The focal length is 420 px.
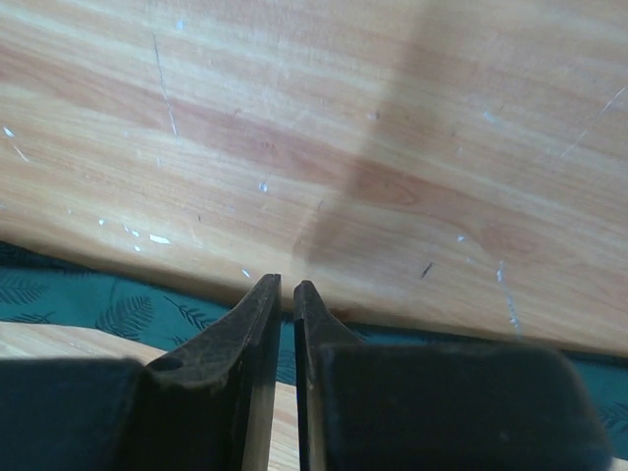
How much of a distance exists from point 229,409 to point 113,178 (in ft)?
0.416

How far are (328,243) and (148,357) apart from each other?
12.5 centimetres

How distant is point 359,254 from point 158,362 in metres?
0.090

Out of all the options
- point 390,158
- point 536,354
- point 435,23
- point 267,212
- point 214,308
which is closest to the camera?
point 536,354

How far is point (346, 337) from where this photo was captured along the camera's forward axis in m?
0.090

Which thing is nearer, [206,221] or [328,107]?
[328,107]

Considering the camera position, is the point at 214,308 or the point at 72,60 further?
the point at 214,308

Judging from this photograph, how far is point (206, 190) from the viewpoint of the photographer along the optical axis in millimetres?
153

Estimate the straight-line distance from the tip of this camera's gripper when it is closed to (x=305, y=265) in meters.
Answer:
0.015

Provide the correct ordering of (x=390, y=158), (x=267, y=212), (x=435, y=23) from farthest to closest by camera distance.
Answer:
(x=267, y=212) > (x=390, y=158) > (x=435, y=23)

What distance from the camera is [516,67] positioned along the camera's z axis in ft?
0.365

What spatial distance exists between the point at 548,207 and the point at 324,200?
6.9 centimetres

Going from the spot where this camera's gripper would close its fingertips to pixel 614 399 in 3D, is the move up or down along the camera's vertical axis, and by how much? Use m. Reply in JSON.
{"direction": "down", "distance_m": 0.042}

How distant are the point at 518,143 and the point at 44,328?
0.241 m

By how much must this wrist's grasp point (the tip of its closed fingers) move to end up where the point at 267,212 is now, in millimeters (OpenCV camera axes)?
(-7, -25, 3)

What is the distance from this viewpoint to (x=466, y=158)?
12.7 centimetres

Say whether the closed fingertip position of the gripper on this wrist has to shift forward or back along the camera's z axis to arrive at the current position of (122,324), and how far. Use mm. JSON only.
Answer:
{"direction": "forward", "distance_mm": 42}

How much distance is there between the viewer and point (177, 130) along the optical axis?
0.142 m

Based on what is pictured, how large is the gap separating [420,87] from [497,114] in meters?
0.023

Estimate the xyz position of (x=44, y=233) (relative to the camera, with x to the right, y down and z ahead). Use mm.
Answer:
(-121, -1, 184)

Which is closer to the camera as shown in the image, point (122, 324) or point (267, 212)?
point (267, 212)

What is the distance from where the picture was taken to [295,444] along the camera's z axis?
22.7cm

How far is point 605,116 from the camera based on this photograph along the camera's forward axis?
0.370 feet

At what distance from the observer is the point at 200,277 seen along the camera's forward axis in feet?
0.580

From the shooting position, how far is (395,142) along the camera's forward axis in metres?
0.129

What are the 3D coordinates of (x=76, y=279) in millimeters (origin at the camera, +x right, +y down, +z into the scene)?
(-106, 19, 184)

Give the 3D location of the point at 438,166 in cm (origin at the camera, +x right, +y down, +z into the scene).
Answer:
(3.8, -2.1, 13.0)
